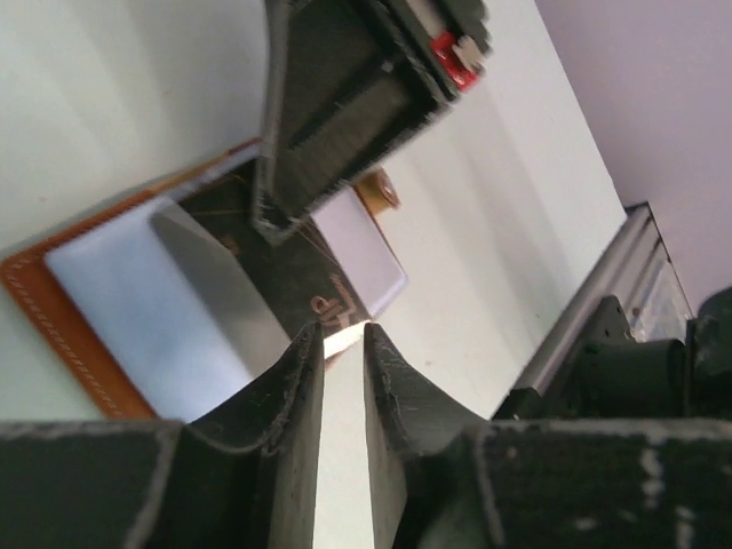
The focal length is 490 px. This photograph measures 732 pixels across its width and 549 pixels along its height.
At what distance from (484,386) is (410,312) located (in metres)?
0.075

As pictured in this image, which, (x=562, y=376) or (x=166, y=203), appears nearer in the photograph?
(x=166, y=203)

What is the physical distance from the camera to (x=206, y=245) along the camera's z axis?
18.5 centimetres

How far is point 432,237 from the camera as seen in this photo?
0.301 m

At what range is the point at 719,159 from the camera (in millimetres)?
540

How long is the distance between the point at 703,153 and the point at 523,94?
0.256 m

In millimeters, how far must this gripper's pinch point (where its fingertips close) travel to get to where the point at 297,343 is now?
27

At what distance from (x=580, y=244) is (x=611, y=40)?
10.32 inches

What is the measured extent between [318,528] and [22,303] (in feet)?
0.465

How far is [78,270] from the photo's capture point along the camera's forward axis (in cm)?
15.2

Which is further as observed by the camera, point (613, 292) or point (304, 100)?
point (613, 292)

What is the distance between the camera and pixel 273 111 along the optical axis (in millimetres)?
165

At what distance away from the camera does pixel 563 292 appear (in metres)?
0.404

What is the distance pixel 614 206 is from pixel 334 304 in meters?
0.431

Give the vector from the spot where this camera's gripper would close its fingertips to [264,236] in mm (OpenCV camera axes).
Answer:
(-32, -33, 39)

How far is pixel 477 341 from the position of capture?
0.309 meters

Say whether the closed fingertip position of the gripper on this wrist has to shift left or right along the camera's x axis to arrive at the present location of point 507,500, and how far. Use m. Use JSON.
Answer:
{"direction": "right", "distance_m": 0.016}

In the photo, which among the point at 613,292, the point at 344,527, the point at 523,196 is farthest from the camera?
the point at 613,292

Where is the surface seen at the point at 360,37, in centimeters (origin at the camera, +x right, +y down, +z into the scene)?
(-0.2, -7.8, 16.2)

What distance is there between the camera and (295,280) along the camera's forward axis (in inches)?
8.04

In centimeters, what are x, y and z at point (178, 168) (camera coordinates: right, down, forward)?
(-7.6, -4.3, 19.6)

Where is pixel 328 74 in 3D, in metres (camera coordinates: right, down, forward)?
(-0.013, -0.067, 0.165)

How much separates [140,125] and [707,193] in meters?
0.600

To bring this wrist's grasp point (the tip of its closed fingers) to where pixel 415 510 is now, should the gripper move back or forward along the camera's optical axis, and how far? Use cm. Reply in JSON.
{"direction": "back", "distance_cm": 9.5}

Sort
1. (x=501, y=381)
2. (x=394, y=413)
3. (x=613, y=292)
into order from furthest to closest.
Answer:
1. (x=613, y=292)
2. (x=501, y=381)
3. (x=394, y=413)

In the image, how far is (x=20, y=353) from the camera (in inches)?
5.74

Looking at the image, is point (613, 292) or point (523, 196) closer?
point (523, 196)
